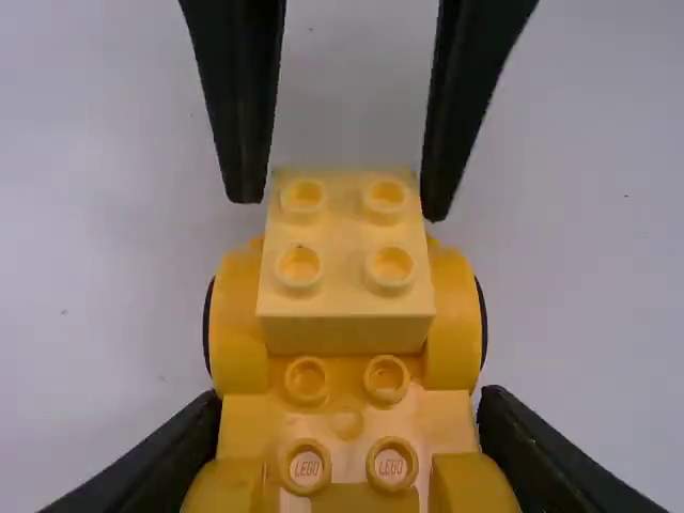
Prompt: What's the distance from my viewpoint to the spot at pixel <481, 316>, in centimeters? Just the number.
Response: 9.1

Prompt: As seen in the photo, which lies farther from the camera: the spot at pixel <158, 266> or the pale yellow block at <343, 235>?
Response: spot at pixel <158, 266>

Prompt: what's the real distance the spot at pixel <358, 437> to the pale yellow block at <343, 235>
(Unit: centimeters) Just the number.
Response: 4.0

Prompt: For this image, determine the depth of the spot at pixel <358, 437>. (Unit: centimeters) Just the number.
Response: 8.0

Prompt: How far off is the spot at pixel <636, 473> from whoever took this picture, in centimeters? Just the number.
Response: 9.6

Prompt: Quick one: the spot at pixel <125, 93> or the spot at pixel <420, 226>, which is farther out from the camera?
Response: spot at pixel <125, 93>

Prompt: Give the depth of the spot at pixel <664, 436> relative to the camera. (Unit: centimeters) Just the number.
Response: 10.1

Prompt: What's the length of the vector from the spot at pixel <664, 436> to the spot at pixel <636, 473>, in centimeters? Just the number.
Response: 1.3

